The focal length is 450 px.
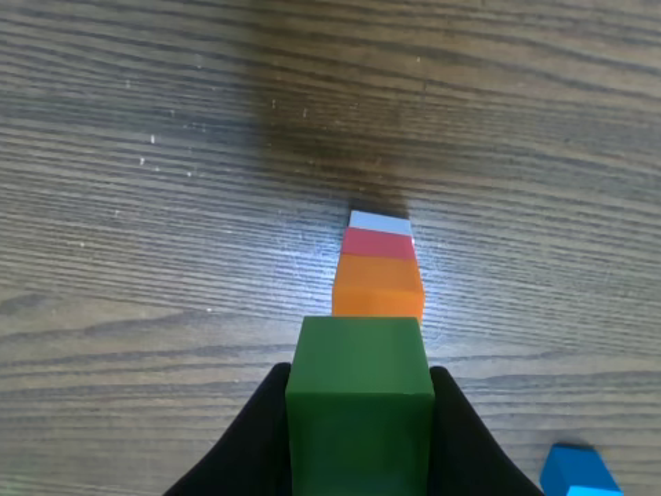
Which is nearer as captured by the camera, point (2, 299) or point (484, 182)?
point (484, 182)

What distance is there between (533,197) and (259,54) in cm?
12.7

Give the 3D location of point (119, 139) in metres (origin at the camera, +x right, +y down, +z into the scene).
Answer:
(-0.089, -0.046, 0.196)

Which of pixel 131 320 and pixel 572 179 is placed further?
pixel 131 320

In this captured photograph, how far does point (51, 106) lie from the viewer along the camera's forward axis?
19.4 centimetres

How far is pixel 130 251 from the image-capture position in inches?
8.35

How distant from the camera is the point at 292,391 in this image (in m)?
0.08

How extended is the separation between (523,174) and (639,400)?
0.437 feet

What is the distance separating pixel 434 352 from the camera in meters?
0.22

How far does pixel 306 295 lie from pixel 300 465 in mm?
131

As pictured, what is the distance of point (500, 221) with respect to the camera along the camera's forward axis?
19.2 centimetres

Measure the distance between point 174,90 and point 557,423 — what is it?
23.9 cm

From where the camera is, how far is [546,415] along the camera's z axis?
0.728 ft

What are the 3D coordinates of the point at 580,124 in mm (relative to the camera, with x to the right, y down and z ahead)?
(101, -50, 176)

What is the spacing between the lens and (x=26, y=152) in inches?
7.92

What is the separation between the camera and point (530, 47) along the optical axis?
0.556ft

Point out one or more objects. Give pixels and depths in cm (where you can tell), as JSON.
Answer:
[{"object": "pale cube", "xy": [380, 219], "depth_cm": 18.9}, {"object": "green cube", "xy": [360, 361], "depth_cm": 8.4}, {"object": "orange cube", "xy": [378, 288]}]

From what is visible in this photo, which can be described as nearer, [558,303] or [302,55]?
[302,55]
